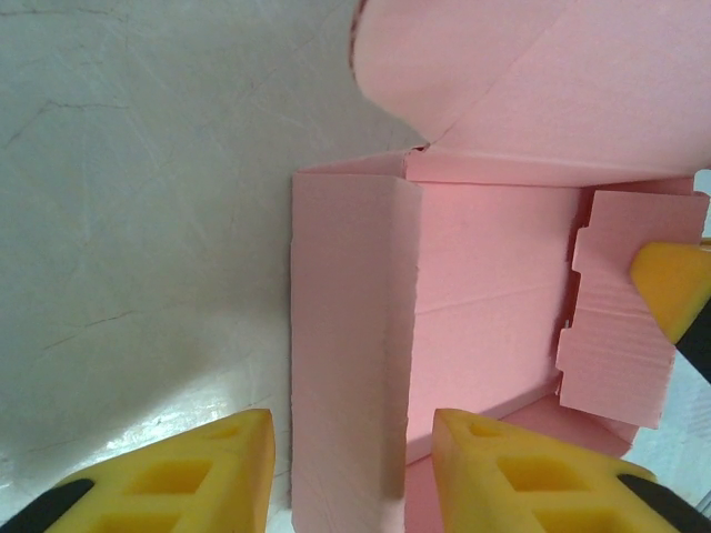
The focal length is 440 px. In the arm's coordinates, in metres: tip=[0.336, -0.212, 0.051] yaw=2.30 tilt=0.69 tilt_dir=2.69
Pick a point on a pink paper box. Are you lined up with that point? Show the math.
Pink paper box: at (460, 265)
Where the gripper would land if lowered straight down: (352, 432)
Error right in the picture ≈ 0.067 m
Error up in the picture ≈ 0.023 m
Picture right, in the arm's axes = (cos(yaw), sin(yaw)) = (cos(2.30), sin(2.30)) = (-0.666, 0.746)
Picture up, in the arm's axes = (-sin(yaw), cos(yaw)) = (-0.746, -0.666)
Move = error right · picture right + error up · picture up = 0.067 · (-0.666, 0.746) + 0.023 · (-0.746, -0.666) = (-0.062, 0.035) m
New position = tip + move = (0.336, -0.212) + (-0.062, 0.035) = (0.274, -0.177) m
Length of the move = √((-0.062)² + 0.035²) = 0.071 m
Lined up (within 0.02 m)? 0.071 ≥ 0.02, so no
